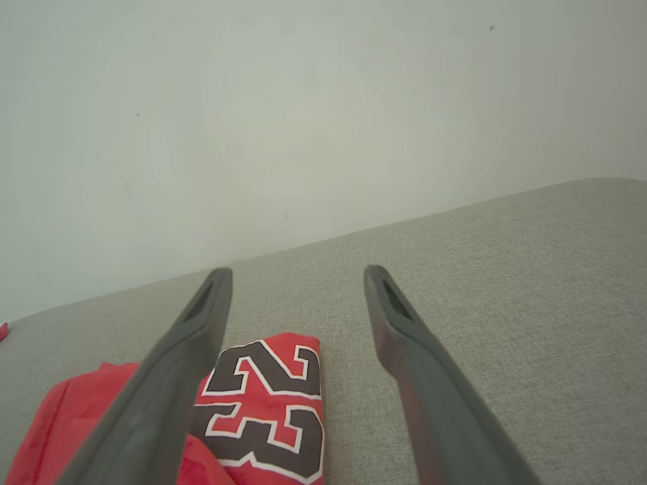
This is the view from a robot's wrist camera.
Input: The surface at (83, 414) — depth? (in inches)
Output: 8.6 inches
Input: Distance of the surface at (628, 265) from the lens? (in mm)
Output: 256 millimetres
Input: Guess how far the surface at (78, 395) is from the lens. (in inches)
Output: 9.3 inches
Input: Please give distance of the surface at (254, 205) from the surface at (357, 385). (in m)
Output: 0.460 metres
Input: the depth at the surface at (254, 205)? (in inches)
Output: 24.3 inches
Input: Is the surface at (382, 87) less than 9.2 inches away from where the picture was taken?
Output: no
